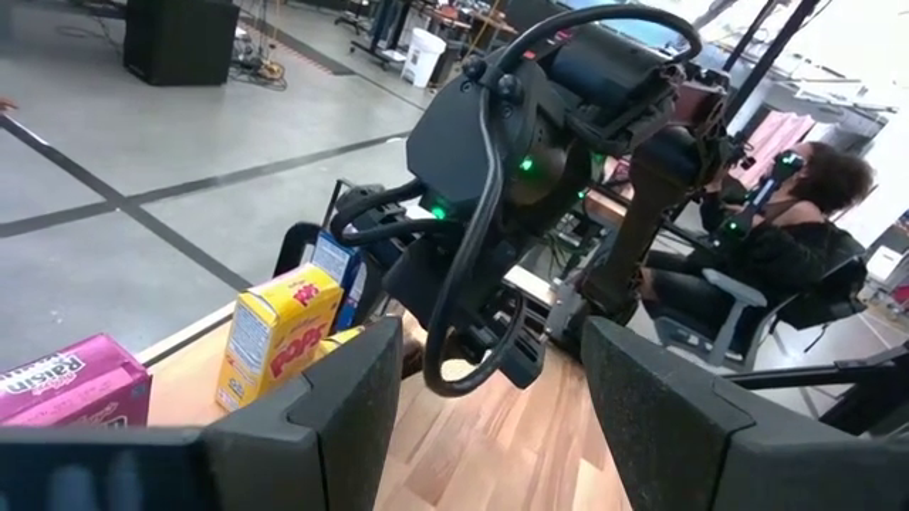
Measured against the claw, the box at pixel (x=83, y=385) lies left.
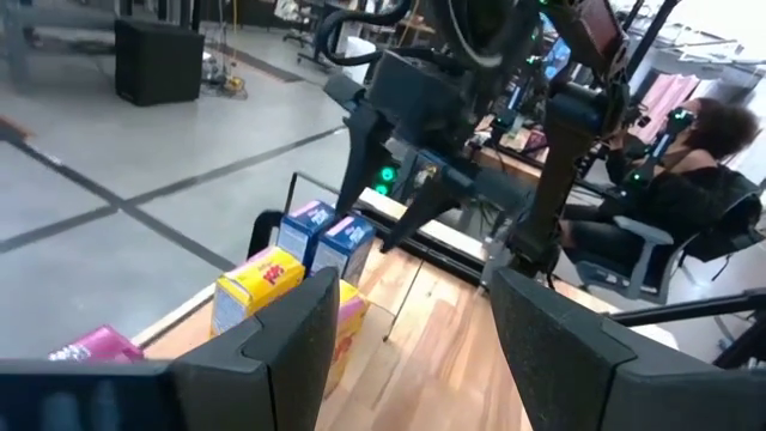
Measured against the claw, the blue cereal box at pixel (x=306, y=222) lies left.
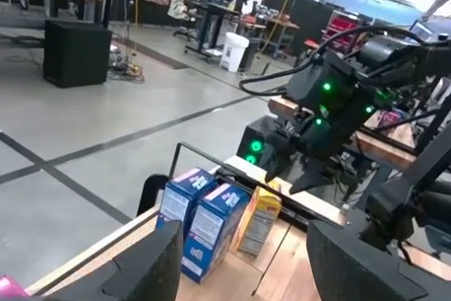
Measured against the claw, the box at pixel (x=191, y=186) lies left.
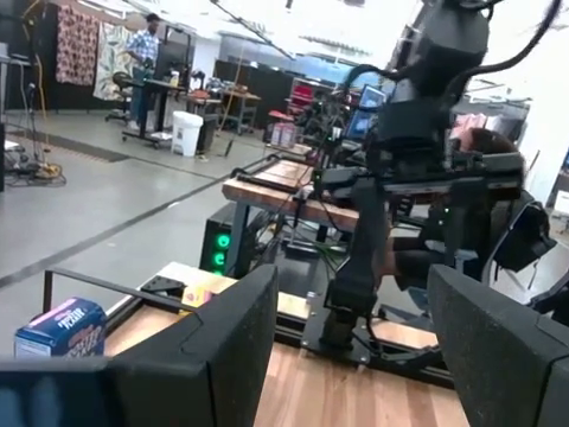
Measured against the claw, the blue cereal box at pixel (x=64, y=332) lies left.
